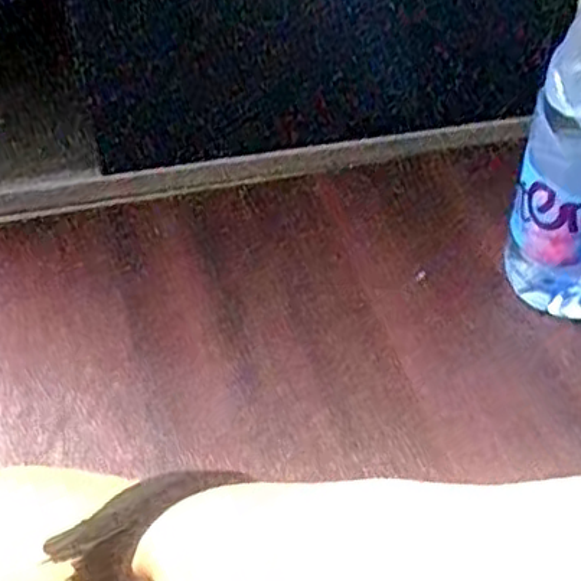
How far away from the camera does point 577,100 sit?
1.294 ft

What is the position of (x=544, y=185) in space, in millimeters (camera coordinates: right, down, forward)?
(126, -52, 425)

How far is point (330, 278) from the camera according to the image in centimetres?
64.3

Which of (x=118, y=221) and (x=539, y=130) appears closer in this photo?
(x=539, y=130)

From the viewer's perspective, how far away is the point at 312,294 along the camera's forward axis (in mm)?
645

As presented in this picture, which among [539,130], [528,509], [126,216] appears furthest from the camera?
[126,216]

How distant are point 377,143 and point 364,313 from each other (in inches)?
5.62

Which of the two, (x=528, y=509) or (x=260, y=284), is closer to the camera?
(x=528, y=509)

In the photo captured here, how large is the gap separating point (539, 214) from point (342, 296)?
24.1cm

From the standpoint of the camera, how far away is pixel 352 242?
62.9cm

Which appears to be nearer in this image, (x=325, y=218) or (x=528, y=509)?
(x=528, y=509)

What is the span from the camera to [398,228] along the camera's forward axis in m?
0.634

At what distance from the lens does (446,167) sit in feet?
2.019

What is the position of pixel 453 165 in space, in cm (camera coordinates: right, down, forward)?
(11.7, -9.0, 61.5)

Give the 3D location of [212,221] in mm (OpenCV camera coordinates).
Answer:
(-53, -47, 581)

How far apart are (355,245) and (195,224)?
0.124 m

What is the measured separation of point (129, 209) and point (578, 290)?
0.281 metres

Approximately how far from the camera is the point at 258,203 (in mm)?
584

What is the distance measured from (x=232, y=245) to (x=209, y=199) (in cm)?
4.4

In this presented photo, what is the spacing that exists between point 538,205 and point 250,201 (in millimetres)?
214

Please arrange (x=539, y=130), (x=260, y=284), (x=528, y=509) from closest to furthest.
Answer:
(x=528, y=509) → (x=539, y=130) → (x=260, y=284)

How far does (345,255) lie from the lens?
63.4 cm

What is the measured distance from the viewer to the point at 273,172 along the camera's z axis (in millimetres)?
575
